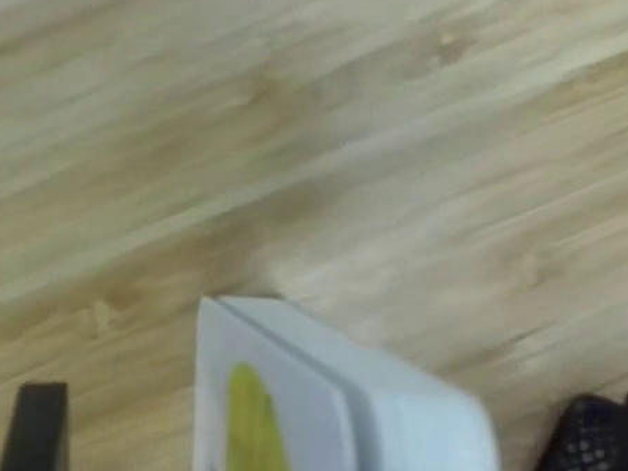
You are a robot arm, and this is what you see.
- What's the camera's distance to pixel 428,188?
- From the lens, pixel 428,188 is about 20.7 centimeters away.
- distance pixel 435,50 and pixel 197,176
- The segment joining pixel 435,50 and pixel 197,176 has a length of 5.2 centimeters.
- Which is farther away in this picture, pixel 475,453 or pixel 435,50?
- Between pixel 475,453 and pixel 435,50, the more distant from the lens is pixel 435,50.
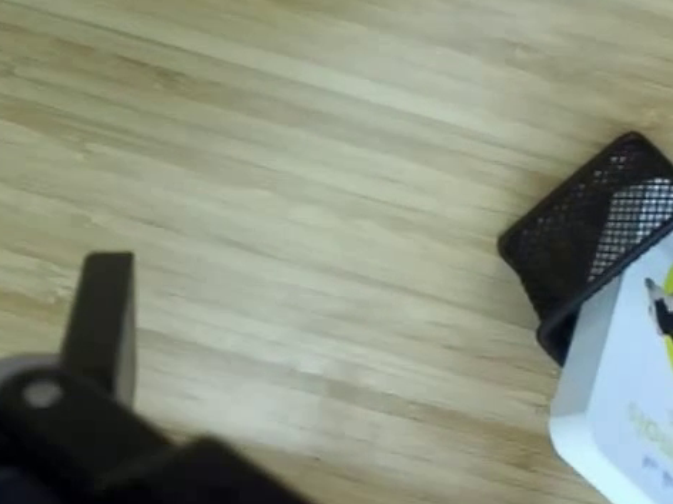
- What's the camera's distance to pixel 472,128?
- From the lens, pixel 472,128 is about 34.1 centimeters away.
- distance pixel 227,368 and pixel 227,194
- The segment joining pixel 227,368 and pixel 227,194 has a length of 6.5 centimeters.
